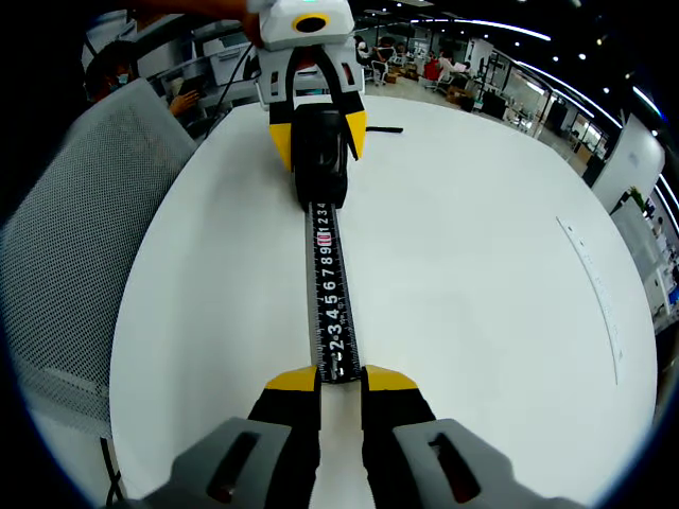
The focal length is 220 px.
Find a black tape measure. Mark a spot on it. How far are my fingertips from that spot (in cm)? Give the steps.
Where the fingertips would meet: pixel (350, 365), depth ≈ 12.5 cm
Black tape measure: pixel (337, 361), depth ≈ 11.7 cm
Ahead = object depth − fingertip depth = 11.7 − 12.5 = -0.8 cm
Right of the fingertips ≈ -0.7 cm
Down from the fingertips ≈ -0.7 cm
Distance = √(ahead² + right² + down²) = √((-0.8)² + (-0.7)² + (-0.7)²) = 1.3 cm
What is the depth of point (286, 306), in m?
0.147
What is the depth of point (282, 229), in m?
0.185
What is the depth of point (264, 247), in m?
0.174
